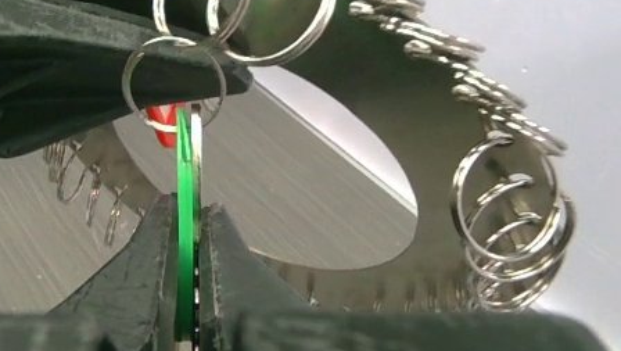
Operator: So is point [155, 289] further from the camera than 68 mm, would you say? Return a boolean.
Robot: true
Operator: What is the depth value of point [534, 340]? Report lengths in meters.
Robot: 0.037 m
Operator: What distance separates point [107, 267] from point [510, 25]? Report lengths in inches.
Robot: 28.4 in
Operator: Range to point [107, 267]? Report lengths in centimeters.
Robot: 9.5 cm
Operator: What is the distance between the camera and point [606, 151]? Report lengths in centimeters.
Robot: 71.2 cm
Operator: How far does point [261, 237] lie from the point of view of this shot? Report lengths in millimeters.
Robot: 726 mm
